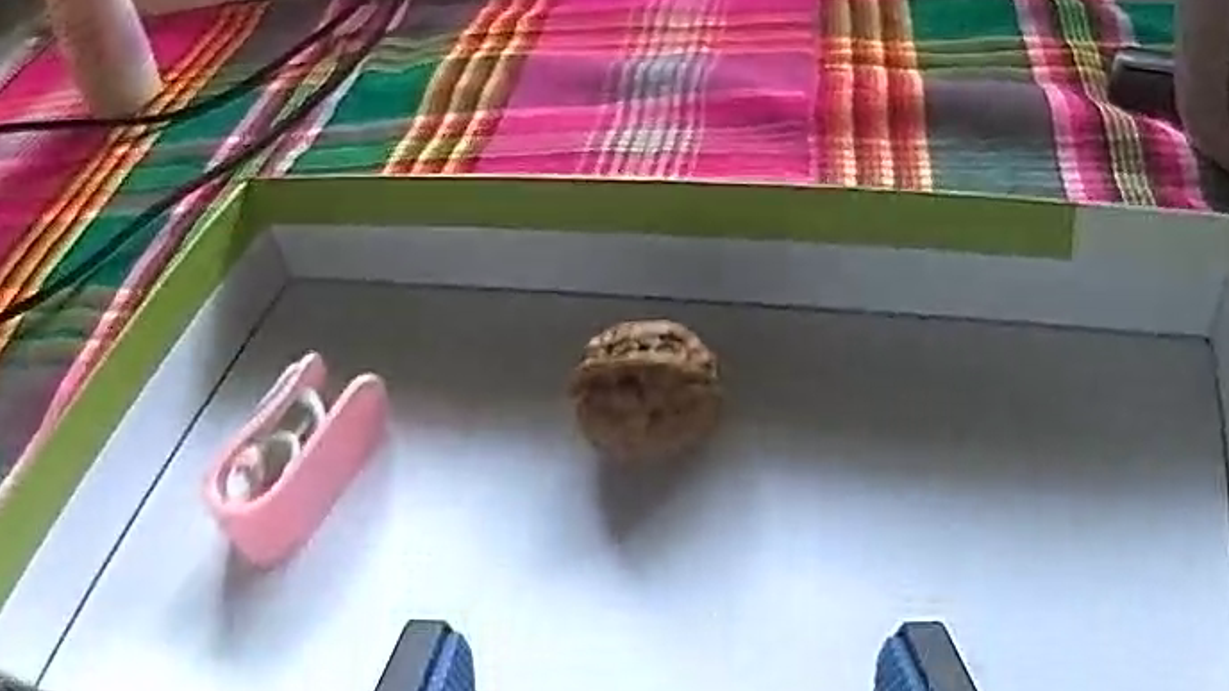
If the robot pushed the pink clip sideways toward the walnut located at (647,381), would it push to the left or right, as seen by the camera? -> right
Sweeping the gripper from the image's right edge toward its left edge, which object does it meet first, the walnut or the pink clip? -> the walnut
